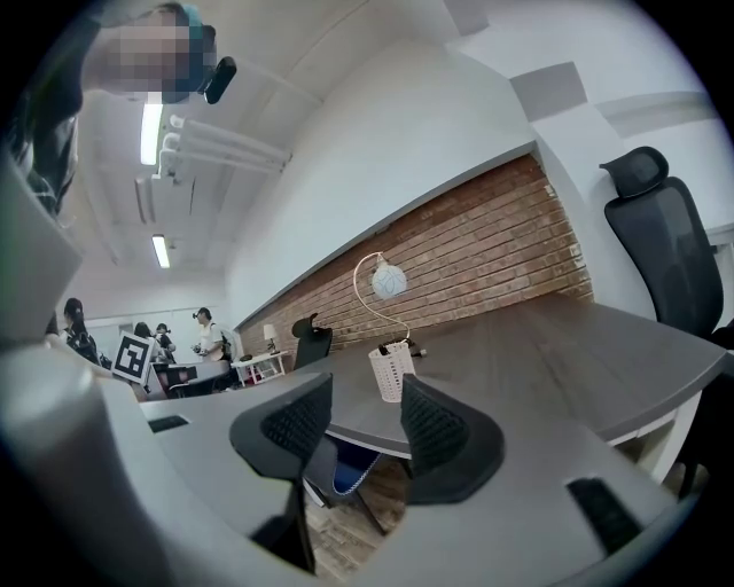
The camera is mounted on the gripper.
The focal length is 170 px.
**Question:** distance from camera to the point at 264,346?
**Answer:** Around 261.7cm.

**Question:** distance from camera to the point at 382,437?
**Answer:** Around 21.7cm.

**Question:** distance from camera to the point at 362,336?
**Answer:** Around 128.2cm.

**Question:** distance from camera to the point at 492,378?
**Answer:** Around 26.4cm.

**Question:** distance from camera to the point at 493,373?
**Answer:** Around 28.0cm.

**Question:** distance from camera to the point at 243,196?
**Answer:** Around 216.4cm.

